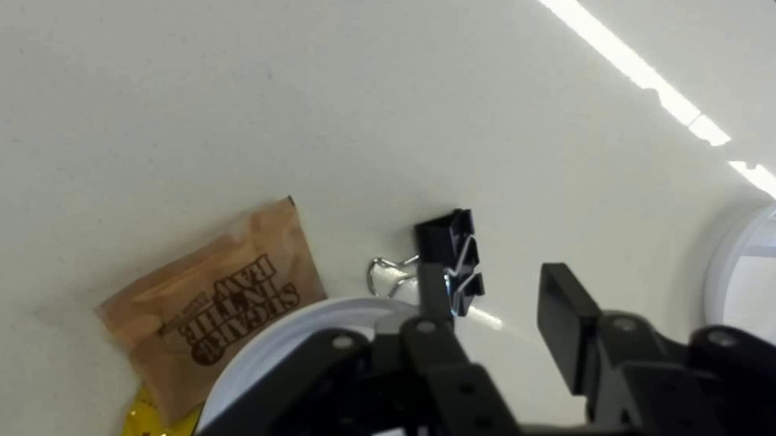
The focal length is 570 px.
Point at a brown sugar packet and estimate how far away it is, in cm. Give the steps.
Pixel: (188, 314)
Edge pixels: (133, 364), (311, 256)
Size in pixels = √((311 − 133)² + (364 − 256)²) = 208 px
Physical size ≈ 5.8 cm
Depth = focal length × physical size / size in pixels = 570 × 5.8 / 208 = 15.9 cm
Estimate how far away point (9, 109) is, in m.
0.144
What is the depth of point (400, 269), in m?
0.196
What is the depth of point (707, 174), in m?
0.246
